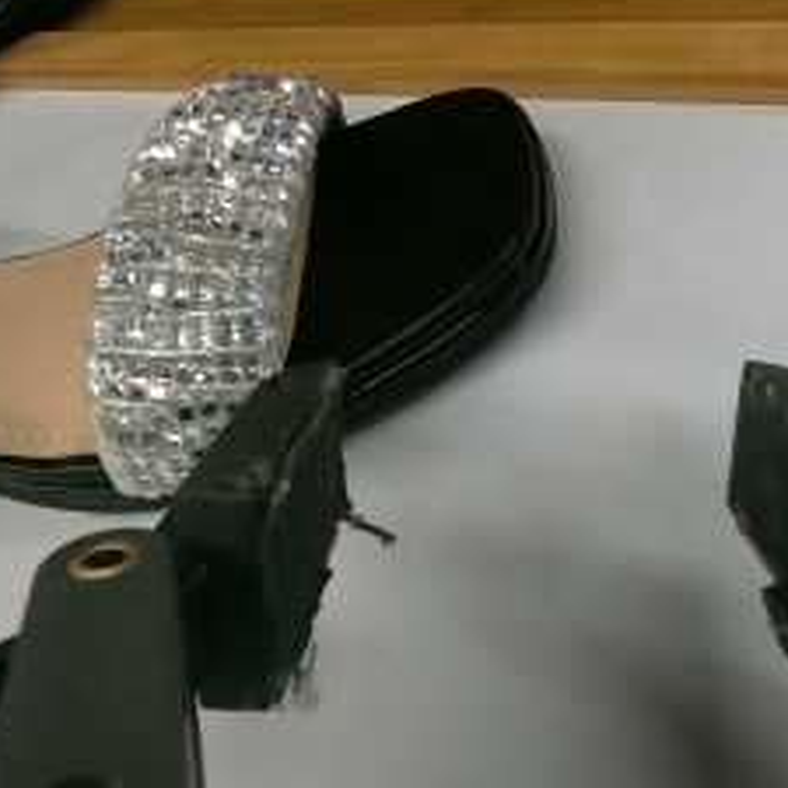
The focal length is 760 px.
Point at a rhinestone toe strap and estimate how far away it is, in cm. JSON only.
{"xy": [208, 222], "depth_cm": 12.6}
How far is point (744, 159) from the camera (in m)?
0.17
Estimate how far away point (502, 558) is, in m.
0.13
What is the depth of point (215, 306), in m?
0.12
